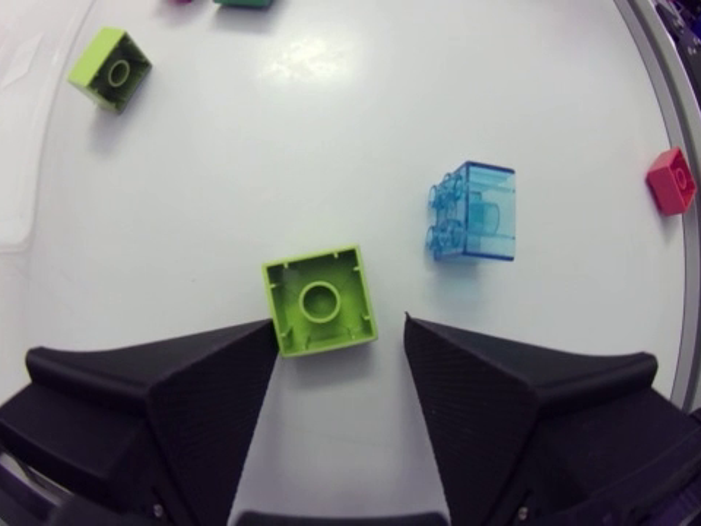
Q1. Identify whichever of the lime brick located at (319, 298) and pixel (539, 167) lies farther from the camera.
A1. pixel (539, 167)

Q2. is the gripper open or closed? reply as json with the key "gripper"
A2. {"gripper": "open"}

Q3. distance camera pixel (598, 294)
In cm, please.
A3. 13.4

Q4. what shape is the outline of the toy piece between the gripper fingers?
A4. roughly square

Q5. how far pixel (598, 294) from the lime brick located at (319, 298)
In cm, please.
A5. 13.9

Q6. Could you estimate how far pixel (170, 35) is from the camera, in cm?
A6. 12.4

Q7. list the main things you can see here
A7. toy bricks, black gripper fingers, white table

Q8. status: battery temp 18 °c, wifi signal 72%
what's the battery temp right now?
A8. the battery temp is 18 °c.

